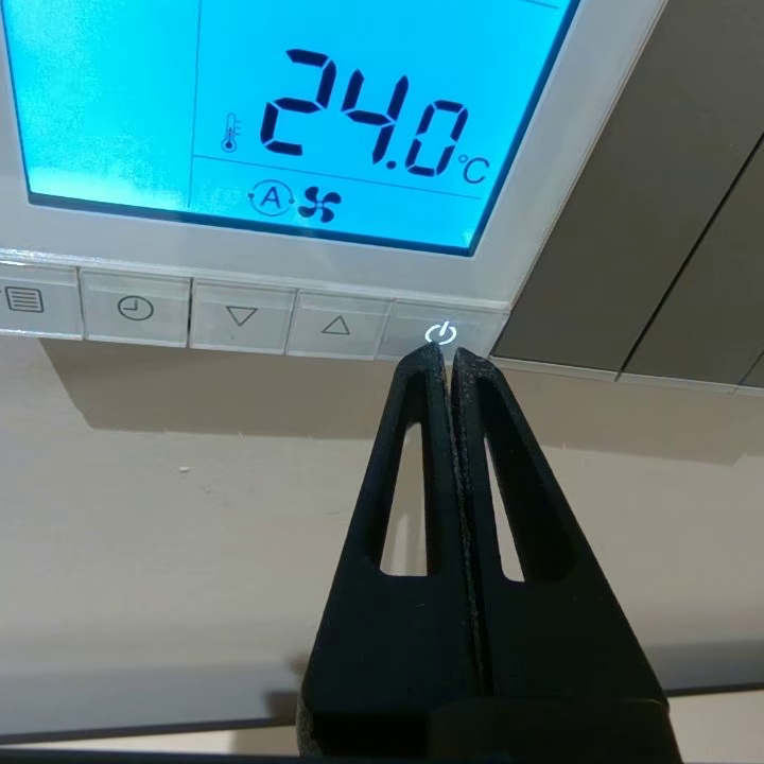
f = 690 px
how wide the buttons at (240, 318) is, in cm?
1.6 centimeters
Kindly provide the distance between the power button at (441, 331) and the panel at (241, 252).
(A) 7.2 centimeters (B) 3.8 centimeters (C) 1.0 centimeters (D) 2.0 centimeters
B
